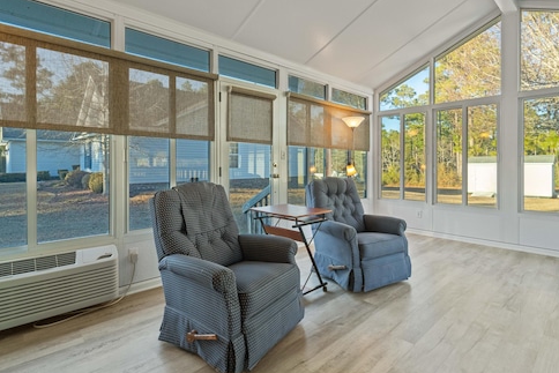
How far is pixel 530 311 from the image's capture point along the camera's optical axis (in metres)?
2.52

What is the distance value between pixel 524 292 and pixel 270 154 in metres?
2.97

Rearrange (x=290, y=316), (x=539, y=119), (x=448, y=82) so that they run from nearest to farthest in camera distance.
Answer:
(x=290, y=316), (x=539, y=119), (x=448, y=82)

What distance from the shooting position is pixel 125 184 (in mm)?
2890

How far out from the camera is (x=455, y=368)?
6.04 ft

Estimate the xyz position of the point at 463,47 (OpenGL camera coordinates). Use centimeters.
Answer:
(280, 212, -466)

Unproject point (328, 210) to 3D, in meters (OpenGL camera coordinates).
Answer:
(0.45, -0.21, -2.88)

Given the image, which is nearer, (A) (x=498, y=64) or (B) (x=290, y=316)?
(B) (x=290, y=316)

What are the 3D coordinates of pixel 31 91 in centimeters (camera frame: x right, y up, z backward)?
(-180, 69, -231)

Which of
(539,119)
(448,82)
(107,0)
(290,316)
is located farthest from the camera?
(448,82)

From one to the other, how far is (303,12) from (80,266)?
3.15 m

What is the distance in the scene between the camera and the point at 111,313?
2.56 metres

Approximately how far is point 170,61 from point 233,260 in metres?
2.07

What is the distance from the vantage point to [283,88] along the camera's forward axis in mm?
4131

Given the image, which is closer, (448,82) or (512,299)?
(512,299)

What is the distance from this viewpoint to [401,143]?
5.42 metres

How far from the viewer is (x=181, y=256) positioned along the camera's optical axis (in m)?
1.99

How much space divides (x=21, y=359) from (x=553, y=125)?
5.77 m

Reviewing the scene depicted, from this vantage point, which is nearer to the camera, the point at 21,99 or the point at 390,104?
the point at 21,99

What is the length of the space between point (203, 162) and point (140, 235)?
0.95 metres

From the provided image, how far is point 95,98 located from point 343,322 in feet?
8.60

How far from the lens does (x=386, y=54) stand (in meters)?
4.61

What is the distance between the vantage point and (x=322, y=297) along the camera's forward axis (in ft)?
9.28
